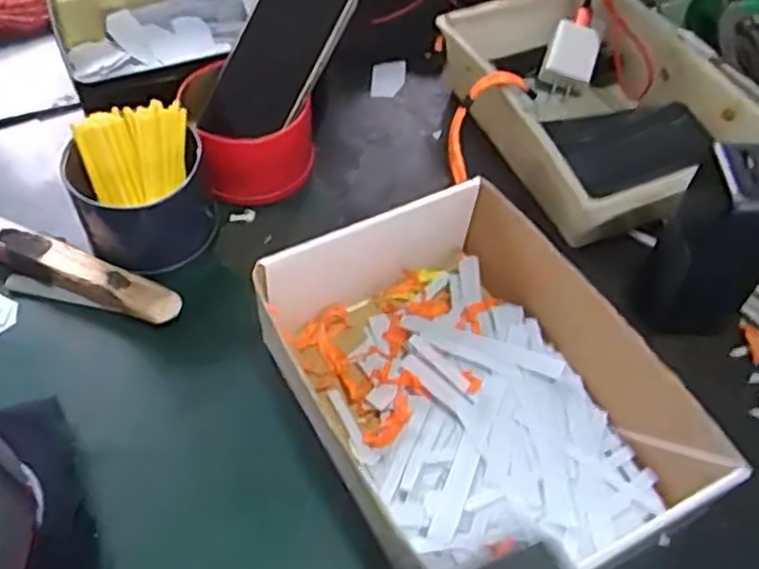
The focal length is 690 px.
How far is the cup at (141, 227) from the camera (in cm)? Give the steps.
Edge pixels: (70, 199), (212, 199)
Physical size ~ 10.4 cm
Size in the image = 212 - 70 = 142 px
Distance from the camera = focal length * physical size / size in the image = 690 * 10.4 / 142 = 50.5 cm
